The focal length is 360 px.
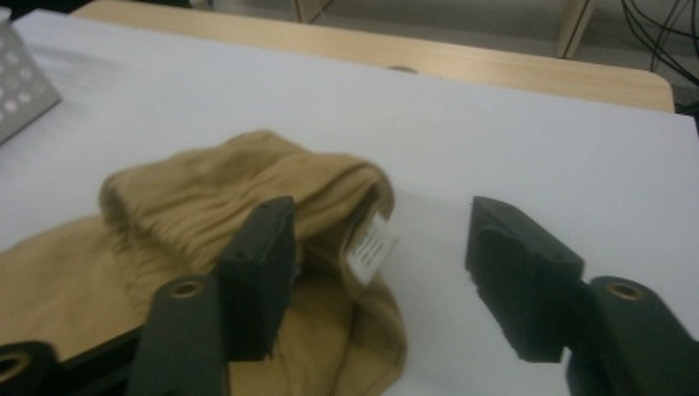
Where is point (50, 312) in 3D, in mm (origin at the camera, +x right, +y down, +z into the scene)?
(-149, 57, 177)

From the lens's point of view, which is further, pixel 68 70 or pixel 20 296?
pixel 68 70

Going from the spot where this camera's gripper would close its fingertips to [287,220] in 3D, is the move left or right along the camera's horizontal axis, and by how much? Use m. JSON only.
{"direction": "left", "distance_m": 0.024}

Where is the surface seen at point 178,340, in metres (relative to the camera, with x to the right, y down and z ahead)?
(-0.026, 0.022, 0.055)

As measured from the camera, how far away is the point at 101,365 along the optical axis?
0.062 meters

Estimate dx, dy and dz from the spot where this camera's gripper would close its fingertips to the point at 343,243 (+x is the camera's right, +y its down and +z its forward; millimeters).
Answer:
(-11, 13, 44)

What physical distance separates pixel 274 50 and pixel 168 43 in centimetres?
13.9

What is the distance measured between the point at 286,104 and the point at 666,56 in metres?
1.783

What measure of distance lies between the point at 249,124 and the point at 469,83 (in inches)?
8.10

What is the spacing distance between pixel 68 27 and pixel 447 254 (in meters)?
0.578

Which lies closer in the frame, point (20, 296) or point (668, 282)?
point (20, 296)

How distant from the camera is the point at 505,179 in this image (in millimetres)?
261

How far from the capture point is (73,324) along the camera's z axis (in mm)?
175

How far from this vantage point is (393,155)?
0.936 ft

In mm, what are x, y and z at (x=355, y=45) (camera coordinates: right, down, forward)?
(7, -181, 425)

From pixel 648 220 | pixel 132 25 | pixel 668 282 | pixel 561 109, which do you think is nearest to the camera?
pixel 668 282

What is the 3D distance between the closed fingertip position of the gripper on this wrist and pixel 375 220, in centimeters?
3.1

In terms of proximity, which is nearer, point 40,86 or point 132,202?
point 132,202

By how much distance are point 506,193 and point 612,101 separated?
0.176 metres

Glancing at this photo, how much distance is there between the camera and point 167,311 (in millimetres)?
61

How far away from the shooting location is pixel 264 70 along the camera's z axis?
1.235ft

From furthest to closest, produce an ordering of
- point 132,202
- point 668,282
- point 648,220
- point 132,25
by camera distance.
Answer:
point 132,25
point 648,220
point 668,282
point 132,202

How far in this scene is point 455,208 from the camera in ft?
0.817

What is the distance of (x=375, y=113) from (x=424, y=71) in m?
0.103

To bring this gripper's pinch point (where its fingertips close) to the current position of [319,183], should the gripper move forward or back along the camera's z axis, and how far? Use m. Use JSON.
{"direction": "forward", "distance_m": 0.039}

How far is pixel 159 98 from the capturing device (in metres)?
0.362

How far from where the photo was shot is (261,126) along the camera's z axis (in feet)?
1.053
